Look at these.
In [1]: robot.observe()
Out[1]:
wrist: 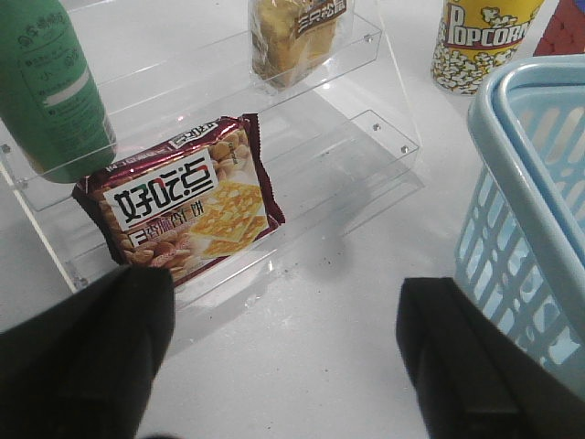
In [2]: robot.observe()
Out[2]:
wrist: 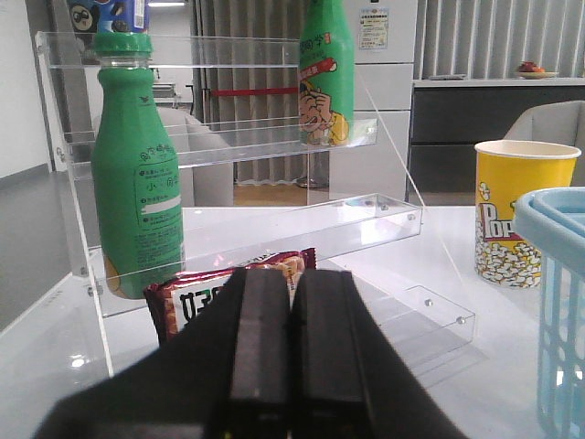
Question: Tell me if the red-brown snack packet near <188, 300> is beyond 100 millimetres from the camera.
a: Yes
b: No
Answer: a

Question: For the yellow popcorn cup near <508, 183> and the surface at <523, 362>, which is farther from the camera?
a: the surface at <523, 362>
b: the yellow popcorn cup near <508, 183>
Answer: b

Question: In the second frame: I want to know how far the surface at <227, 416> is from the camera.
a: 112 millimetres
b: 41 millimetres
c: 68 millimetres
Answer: c

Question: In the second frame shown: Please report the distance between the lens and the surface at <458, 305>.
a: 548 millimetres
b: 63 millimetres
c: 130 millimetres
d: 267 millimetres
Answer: a

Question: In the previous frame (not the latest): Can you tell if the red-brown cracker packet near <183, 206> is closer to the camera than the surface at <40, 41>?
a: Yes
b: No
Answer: b

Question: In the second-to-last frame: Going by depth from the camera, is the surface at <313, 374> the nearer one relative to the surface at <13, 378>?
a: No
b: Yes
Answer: a

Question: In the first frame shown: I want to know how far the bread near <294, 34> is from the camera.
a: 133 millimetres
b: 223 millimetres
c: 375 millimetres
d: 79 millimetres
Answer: c

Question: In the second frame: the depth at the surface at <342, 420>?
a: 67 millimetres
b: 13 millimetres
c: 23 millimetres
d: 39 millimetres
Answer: a

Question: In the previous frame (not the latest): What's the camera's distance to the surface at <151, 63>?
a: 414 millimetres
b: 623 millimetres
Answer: b

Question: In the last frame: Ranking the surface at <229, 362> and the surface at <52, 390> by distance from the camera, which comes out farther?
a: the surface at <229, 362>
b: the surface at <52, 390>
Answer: b

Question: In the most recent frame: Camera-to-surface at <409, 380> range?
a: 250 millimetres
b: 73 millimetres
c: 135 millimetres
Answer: b

